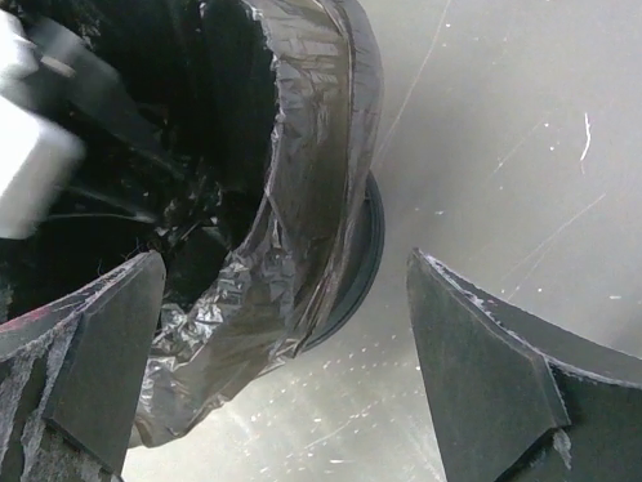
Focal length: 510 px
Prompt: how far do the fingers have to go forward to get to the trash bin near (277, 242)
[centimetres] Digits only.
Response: 4.1

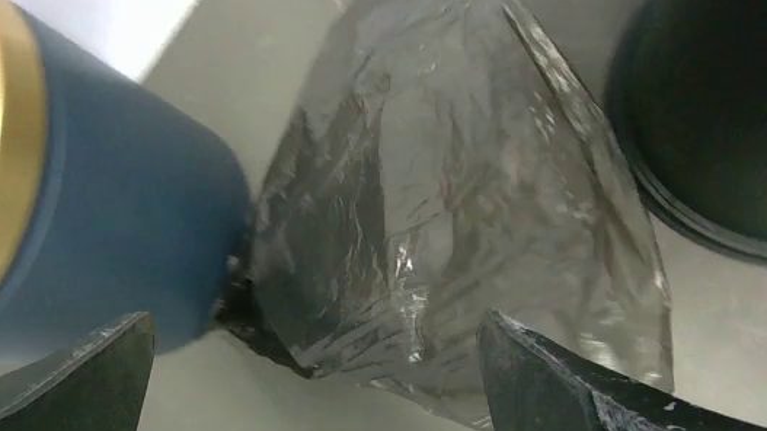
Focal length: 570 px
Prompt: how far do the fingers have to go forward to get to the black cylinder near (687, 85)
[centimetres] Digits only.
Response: 16.5

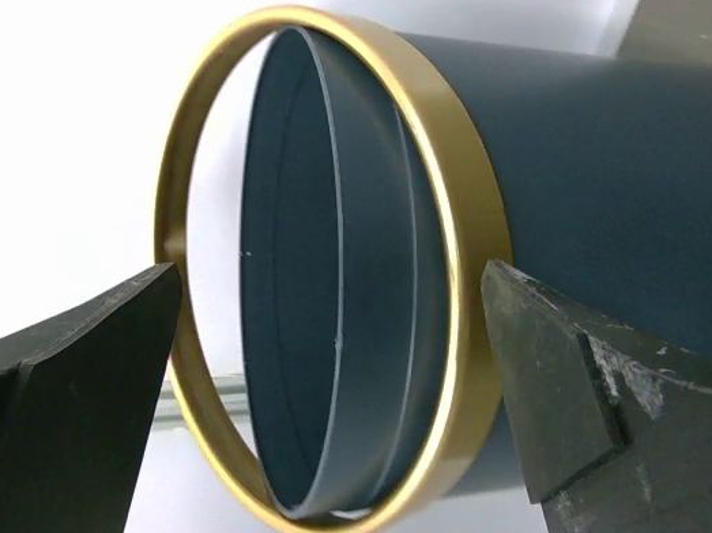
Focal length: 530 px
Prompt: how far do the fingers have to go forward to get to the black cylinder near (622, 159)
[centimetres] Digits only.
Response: 4.5

